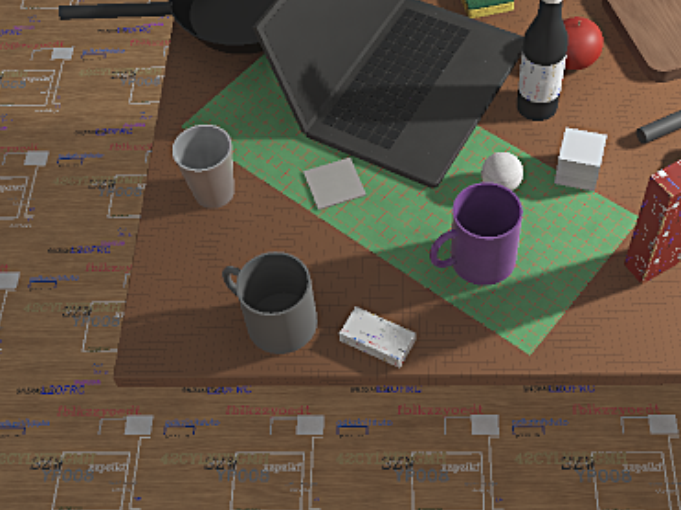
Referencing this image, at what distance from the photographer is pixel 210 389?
7.471ft

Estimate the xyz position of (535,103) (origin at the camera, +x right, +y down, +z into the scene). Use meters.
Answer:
(0.277, -0.216, 1.470)

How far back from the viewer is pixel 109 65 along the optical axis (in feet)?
9.311

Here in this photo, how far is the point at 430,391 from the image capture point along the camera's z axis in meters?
2.239

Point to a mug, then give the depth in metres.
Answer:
(483, 219), 1.372 metres

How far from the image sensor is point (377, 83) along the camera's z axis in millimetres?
1542

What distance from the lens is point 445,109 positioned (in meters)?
1.507

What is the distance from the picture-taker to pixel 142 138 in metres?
2.686

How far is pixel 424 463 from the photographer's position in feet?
7.059

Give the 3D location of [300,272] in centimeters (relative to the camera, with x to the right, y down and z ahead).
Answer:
(-5.0, 2.2, 129.8)

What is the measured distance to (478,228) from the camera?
1390mm

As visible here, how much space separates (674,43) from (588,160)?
0.316 m
